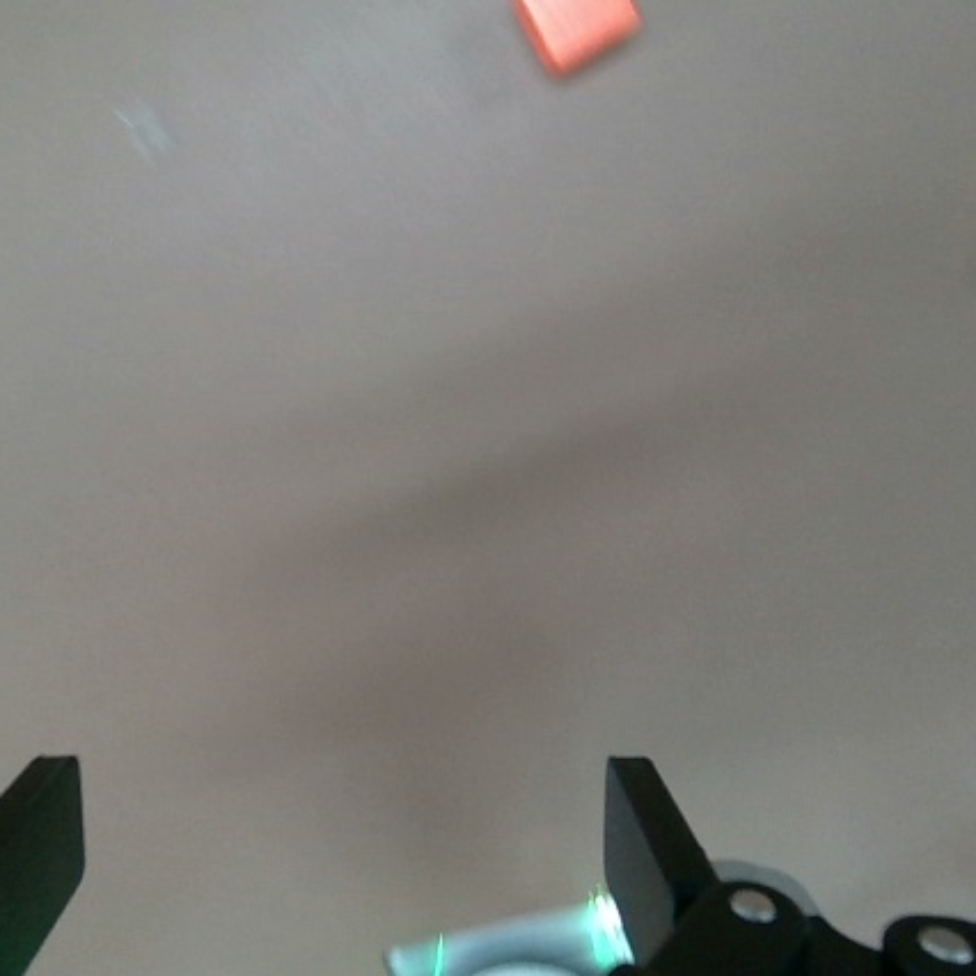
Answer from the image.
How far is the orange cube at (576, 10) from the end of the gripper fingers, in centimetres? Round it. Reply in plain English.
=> The distance from the fingertips to the orange cube at (576, 10) is 43cm.
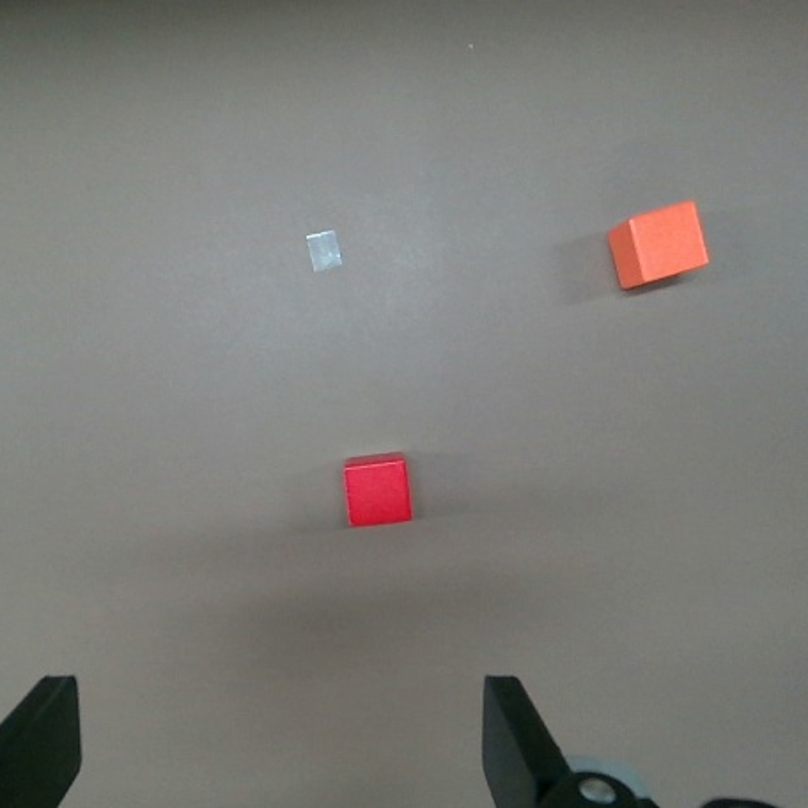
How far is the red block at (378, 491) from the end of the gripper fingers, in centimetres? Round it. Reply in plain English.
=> The distance from the fingertips to the red block at (378, 491) is 37cm.
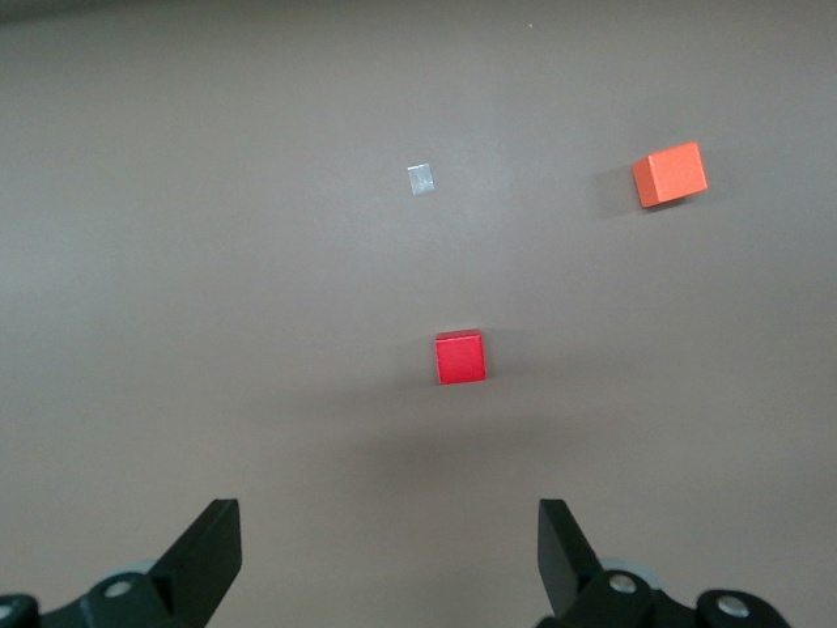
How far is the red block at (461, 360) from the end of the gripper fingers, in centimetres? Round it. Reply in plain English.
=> The distance from the fingertips to the red block at (461, 360) is 37cm.
